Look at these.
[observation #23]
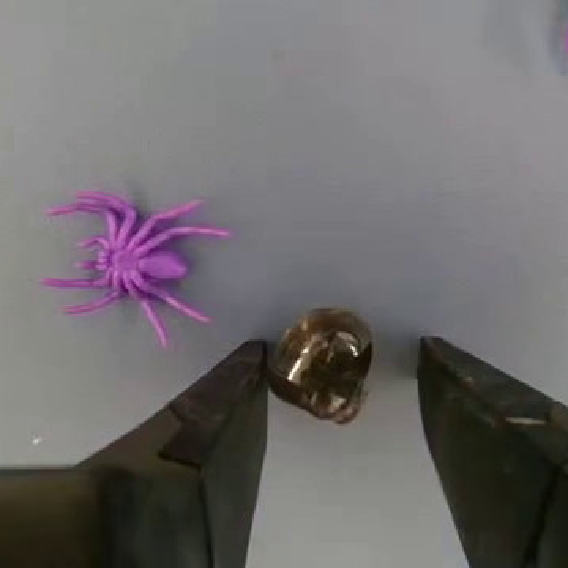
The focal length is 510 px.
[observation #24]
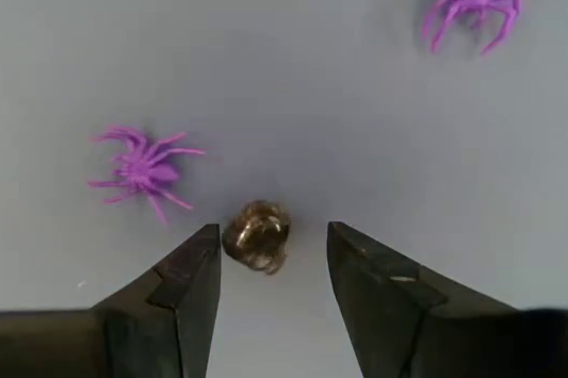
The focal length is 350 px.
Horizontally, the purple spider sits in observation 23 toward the left.
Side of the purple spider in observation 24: left.
